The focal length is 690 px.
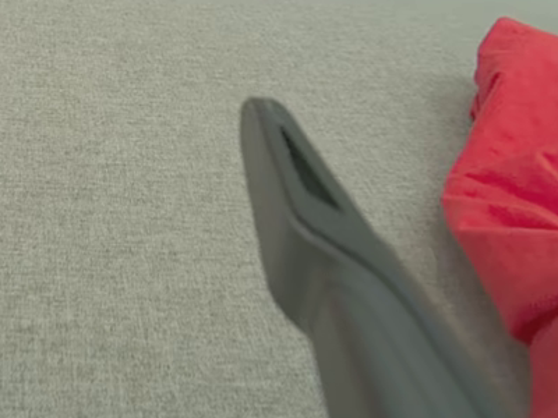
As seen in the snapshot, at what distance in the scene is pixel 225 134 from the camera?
307mm

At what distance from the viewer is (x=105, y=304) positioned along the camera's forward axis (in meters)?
0.225

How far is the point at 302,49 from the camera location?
0.391 meters

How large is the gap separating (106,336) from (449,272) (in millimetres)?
132

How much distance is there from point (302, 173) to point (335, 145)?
230mm

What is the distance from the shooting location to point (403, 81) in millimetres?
387

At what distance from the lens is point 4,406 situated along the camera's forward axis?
0.192 meters

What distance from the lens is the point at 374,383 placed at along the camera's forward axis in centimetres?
7.3

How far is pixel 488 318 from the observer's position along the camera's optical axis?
0.898ft

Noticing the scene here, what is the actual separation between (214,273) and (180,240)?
17 mm

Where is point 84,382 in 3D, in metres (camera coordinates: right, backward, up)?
(-0.057, -0.205, -0.052)

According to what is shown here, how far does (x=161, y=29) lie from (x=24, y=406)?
0.232 m

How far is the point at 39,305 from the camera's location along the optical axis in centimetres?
21.6

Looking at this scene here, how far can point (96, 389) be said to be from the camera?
8.08 inches

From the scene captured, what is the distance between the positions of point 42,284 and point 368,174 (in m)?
0.152

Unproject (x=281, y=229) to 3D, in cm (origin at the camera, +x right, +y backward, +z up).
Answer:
(0.0, -9.0, -0.2)

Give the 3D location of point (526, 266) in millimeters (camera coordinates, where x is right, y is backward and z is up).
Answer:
(71, -236, -16)
